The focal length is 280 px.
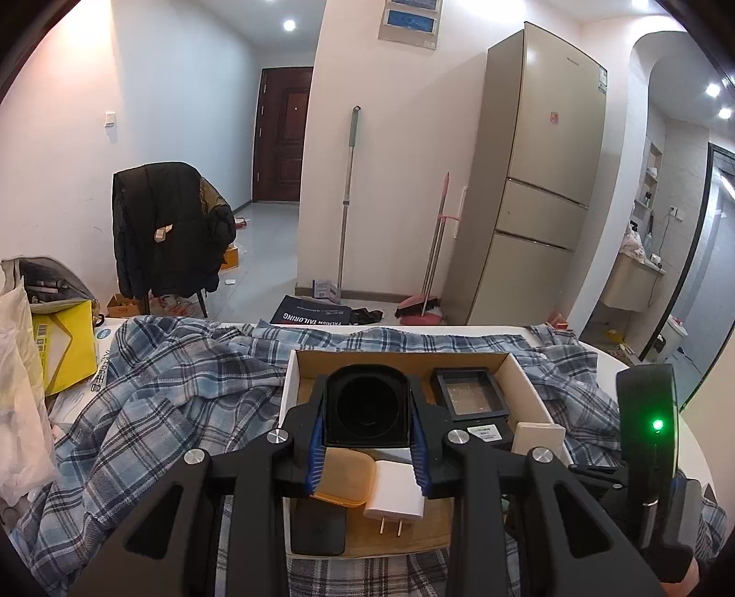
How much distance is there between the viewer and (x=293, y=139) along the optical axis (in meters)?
3.436

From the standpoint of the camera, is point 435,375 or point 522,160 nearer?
point 435,375

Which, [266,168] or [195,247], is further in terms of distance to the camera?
[266,168]

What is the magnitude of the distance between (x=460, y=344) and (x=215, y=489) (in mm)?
359

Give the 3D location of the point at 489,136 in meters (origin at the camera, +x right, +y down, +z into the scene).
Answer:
(0.626, -0.889, 1.150)

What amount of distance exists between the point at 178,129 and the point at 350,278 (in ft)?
6.658

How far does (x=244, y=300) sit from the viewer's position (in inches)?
67.66

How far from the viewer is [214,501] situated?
56mm

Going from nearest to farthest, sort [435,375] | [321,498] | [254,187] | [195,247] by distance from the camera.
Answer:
[321,498] → [435,375] → [195,247] → [254,187]

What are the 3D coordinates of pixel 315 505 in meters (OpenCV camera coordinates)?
(-0.037, 0.140, 0.166)

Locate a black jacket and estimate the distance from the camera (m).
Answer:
(170,230), 1.009 m

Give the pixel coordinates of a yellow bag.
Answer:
(69, 344)

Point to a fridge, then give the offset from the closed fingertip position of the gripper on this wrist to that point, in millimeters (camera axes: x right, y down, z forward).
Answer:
[537,183], offset (760, -597, 869)

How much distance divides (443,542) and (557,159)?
1401 mm

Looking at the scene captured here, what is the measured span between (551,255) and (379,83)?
1.274 m

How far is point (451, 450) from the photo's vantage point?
0.073 metres

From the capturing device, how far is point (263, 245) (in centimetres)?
249.9

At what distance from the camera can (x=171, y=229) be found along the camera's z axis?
3.310 feet

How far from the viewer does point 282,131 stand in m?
3.360

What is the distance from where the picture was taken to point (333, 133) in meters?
1.307
